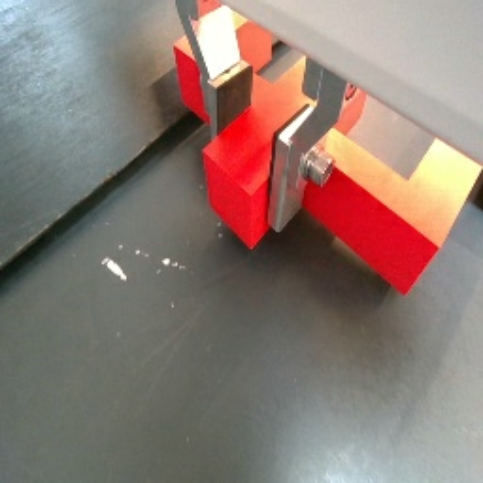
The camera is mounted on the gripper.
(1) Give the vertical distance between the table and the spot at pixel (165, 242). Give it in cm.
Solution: It's 0.0 centimetres up.
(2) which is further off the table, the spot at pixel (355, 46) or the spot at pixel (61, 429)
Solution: It's the spot at pixel (355, 46).
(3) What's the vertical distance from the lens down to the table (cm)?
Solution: It's 12.7 centimetres up.
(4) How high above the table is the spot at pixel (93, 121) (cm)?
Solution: Its height is 2.7 centimetres.
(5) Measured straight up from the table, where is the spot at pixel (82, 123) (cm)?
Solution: It's 2.8 centimetres up.
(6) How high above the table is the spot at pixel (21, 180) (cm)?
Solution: It's 2.5 centimetres up.
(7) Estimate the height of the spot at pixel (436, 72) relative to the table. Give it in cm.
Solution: Its height is 9.6 centimetres.
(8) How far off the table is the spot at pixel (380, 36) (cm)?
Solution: It's 9.8 centimetres up.
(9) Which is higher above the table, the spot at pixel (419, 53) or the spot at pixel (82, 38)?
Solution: The spot at pixel (419, 53) is higher.
